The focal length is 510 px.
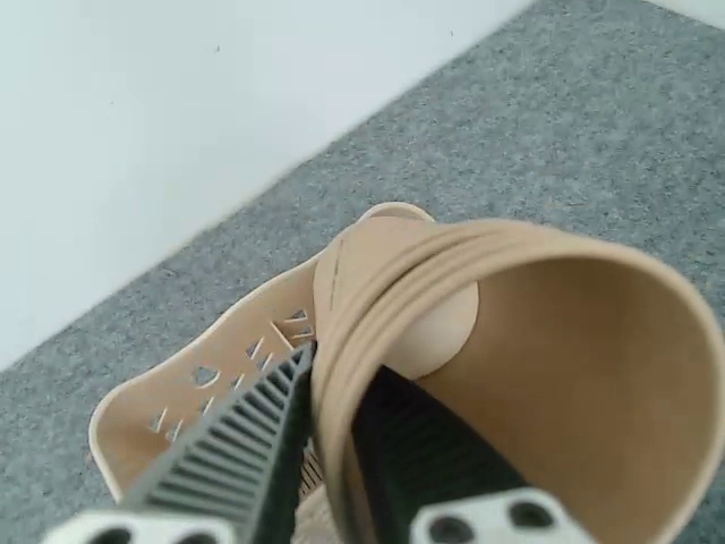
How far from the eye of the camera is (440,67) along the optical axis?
1.712ft

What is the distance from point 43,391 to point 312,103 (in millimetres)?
304

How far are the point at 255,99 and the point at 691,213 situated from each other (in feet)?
1.128

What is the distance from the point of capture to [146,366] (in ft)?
1.222

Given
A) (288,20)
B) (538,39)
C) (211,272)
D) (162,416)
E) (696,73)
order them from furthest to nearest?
(538,39)
(696,73)
(211,272)
(288,20)
(162,416)

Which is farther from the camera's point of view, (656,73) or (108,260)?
(656,73)

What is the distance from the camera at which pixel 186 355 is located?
206 mm

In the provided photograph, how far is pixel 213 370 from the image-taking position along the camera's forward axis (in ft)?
0.729

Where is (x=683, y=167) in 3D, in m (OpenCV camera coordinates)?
(0.262, -0.085, 0.415)

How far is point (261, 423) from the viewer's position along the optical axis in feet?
0.327

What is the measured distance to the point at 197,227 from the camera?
430 millimetres

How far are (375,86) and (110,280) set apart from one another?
285 millimetres

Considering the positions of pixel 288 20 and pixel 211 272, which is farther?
pixel 211 272

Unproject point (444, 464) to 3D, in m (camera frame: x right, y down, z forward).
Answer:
(0.015, 0.033, 0.088)

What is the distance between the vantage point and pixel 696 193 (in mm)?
400

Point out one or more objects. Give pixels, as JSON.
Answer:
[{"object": "cups", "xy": [544, 341]}]

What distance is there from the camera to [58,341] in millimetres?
393

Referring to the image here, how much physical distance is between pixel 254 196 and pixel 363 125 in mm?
128
